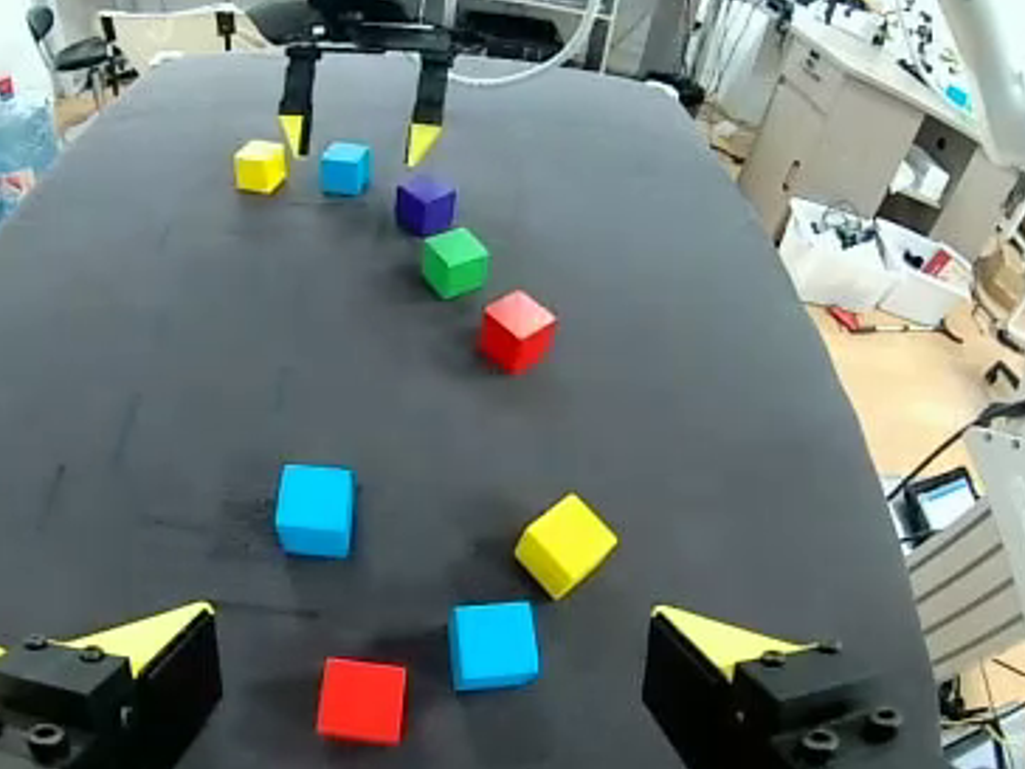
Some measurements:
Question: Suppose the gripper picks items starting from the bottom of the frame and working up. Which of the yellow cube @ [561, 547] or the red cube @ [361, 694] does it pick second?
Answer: the yellow cube

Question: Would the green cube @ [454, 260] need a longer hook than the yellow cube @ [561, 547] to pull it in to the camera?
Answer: yes

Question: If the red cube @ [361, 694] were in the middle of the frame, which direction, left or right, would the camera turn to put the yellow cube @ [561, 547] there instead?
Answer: right

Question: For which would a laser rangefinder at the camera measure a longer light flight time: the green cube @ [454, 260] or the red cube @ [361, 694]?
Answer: the green cube

